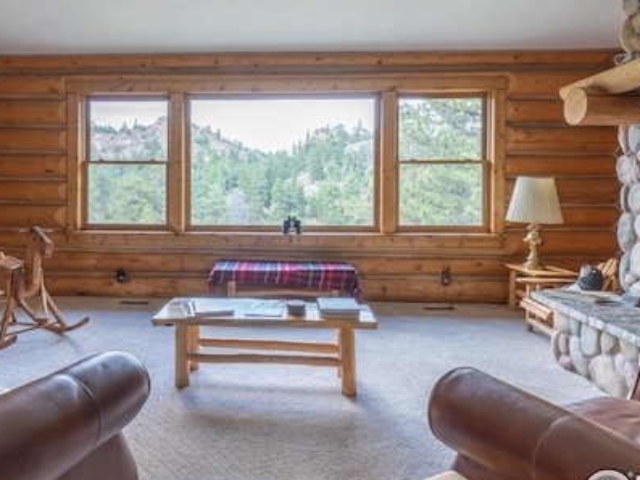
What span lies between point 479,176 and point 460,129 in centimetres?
51

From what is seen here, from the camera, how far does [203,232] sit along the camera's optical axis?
4674 millimetres

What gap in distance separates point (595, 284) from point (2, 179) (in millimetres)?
5466

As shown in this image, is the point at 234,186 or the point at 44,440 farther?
the point at 234,186

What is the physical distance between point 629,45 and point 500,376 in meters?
2.24

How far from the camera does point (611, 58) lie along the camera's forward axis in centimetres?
474

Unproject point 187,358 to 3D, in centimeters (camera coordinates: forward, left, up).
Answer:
(270, 80, -69)

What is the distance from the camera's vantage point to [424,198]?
486 cm

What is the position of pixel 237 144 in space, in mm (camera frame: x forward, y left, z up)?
(4750, 893, 1028)

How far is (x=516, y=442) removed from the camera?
112 cm

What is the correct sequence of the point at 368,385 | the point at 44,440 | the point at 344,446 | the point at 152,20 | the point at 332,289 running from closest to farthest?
the point at 44,440
the point at 344,446
the point at 368,385
the point at 152,20
the point at 332,289

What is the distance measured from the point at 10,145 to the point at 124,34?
6.08ft

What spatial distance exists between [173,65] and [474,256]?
3.61 metres

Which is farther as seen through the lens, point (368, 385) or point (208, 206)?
point (208, 206)

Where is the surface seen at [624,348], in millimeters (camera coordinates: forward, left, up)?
(2765, -1617, -571)

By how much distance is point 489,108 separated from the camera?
15.7 feet

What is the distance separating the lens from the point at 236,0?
323 centimetres

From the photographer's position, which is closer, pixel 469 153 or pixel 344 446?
pixel 344 446

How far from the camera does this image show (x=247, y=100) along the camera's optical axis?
15.4 feet

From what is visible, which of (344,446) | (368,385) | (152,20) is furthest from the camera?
(152,20)

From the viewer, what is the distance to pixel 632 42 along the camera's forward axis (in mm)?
3045

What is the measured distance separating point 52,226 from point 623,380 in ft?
16.1

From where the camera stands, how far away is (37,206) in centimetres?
456
